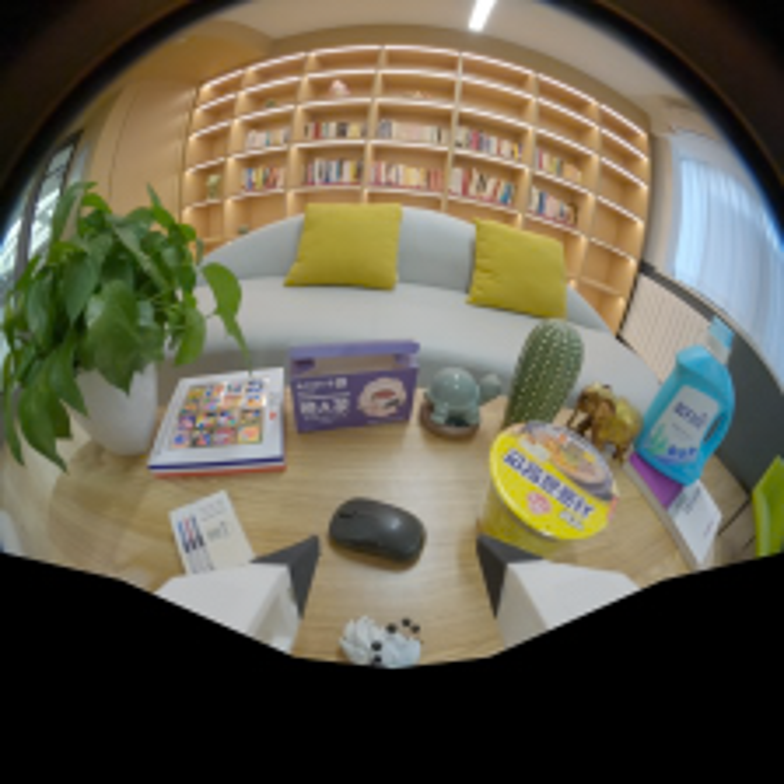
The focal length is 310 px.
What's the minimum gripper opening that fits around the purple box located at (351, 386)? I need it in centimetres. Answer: The purple box located at (351, 386): about 15.3 cm.
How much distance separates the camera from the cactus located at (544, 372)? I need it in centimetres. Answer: The camera is 33.8 cm from the cactus located at (544, 372).
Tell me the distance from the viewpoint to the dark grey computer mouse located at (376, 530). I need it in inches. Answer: Close to 10.2 in.
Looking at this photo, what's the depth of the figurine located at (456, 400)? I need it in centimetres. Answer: I'd estimate 38.6 cm.
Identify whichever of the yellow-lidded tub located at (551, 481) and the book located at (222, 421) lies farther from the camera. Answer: The book is farther.
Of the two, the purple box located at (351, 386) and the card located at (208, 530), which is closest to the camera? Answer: Should be the card.
